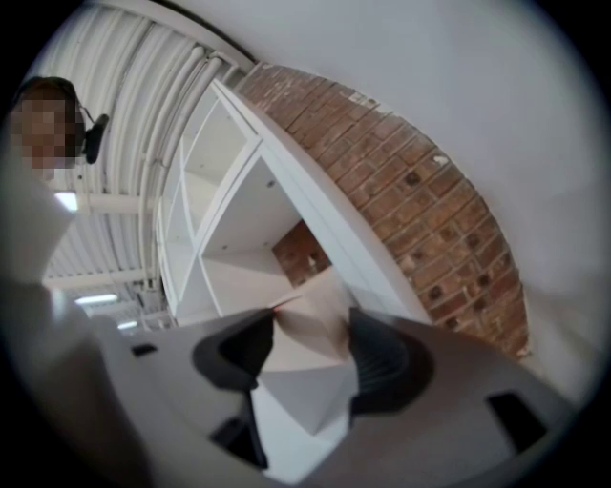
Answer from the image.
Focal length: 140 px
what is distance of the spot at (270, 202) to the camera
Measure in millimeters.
259 mm
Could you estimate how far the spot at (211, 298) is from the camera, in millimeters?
639 mm
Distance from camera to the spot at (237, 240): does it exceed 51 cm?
No
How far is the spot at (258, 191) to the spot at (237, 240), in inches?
5.7 in
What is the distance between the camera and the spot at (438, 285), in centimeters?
29.8 cm
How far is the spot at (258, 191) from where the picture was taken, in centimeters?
21.6 cm
